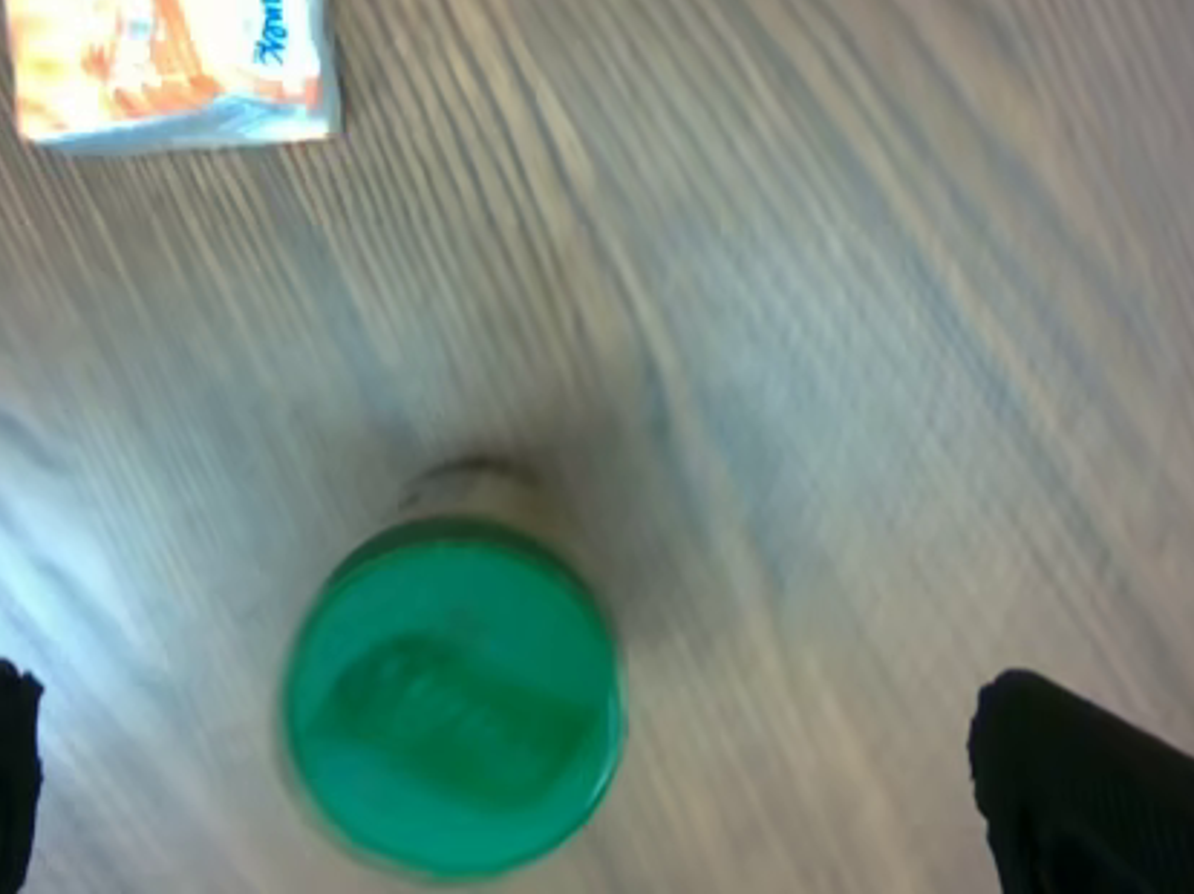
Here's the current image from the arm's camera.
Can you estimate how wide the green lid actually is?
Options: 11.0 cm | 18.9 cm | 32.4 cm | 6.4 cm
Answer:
6.4 cm
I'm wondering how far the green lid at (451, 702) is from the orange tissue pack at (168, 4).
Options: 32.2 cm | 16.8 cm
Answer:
16.8 cm
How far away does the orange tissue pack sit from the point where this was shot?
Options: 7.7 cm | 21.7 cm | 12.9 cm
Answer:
21.7 cm
